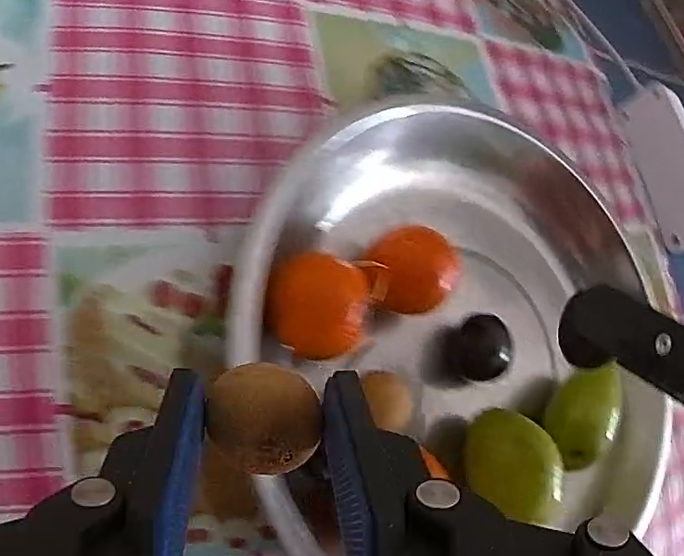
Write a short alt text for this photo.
A gripper holds a round brown fruit at the edge of a shiny metal bowl with more fruit inside.

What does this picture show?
A gripper with a round brown item between its jaws is over a patterned tablecloth, beside a metal bowl containing orange, green and dark fruits.

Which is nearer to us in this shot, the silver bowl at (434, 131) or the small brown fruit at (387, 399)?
The small brown fruit.

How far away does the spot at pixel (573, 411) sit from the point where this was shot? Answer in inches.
9.3 inches.

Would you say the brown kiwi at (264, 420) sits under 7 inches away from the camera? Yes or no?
Yes.

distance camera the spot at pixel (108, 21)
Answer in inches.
8.5 inches.

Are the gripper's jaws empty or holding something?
Holding something

